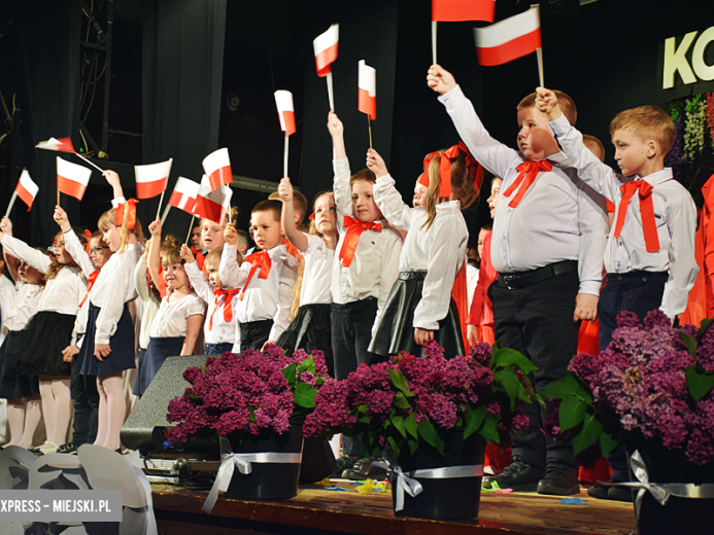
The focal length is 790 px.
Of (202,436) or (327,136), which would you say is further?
(327,136)

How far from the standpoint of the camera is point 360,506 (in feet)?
6.93

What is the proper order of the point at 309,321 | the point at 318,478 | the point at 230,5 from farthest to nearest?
the point at 230,5, the point at 309,321, the point at 318,478

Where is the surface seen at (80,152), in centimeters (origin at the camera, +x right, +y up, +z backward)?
(-258, 107, -738)

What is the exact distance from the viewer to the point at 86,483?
155 centimetres

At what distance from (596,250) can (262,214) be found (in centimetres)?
235

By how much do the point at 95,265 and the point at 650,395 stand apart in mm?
4801

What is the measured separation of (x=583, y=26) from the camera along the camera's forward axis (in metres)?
5.77

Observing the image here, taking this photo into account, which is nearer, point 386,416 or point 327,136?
point 386,416

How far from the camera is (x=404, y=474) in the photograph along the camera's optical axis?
74.3 inches

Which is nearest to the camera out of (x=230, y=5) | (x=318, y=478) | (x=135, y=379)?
(x=318, y=478)

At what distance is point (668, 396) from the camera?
4.69ft

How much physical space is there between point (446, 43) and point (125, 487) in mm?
4953

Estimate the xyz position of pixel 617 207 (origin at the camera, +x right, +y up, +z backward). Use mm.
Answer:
(888, 205, -2661)

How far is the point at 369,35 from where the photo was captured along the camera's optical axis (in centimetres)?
572

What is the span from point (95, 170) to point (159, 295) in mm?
2401

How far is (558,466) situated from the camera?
8.23ft

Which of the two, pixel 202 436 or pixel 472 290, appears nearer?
pixel 202 436

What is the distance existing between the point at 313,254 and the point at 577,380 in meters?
2.59

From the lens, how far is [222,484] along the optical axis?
2166mm

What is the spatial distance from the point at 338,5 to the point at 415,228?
132 inches

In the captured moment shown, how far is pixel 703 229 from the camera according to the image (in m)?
3.08

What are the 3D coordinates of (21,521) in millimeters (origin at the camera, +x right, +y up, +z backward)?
(-624, -472, -1469)
